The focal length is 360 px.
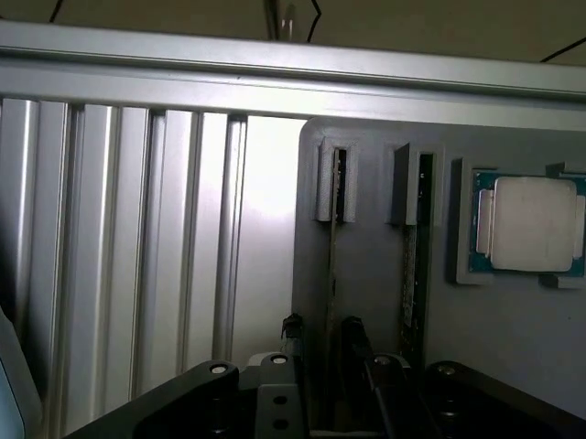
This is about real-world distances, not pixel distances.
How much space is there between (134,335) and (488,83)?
213mm

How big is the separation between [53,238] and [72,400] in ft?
0.261

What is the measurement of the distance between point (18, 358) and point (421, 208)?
182 mm

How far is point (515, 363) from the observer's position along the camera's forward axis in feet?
0.565

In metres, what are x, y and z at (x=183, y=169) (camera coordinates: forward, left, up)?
(0.175, 0.053, 0.026)

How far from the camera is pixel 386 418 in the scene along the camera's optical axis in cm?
7.7

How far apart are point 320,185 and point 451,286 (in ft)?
0.265

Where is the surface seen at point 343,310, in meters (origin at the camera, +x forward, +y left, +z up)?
(0.171, -0.024, -0.041)

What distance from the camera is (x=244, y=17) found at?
0.950 meters

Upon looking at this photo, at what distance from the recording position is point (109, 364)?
0.572ft

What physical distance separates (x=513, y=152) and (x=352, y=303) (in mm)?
106

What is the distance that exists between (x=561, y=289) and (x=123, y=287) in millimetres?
213

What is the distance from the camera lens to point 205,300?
175 mm

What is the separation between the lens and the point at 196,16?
957 millimetres

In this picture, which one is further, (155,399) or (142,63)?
(142,63)

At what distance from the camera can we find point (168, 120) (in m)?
0.175

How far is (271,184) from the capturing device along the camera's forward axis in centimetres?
17.5

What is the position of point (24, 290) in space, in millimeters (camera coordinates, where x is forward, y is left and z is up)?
(173, 130, -32)

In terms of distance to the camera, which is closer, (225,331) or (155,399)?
(155,399)

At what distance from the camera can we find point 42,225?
0.173 meters
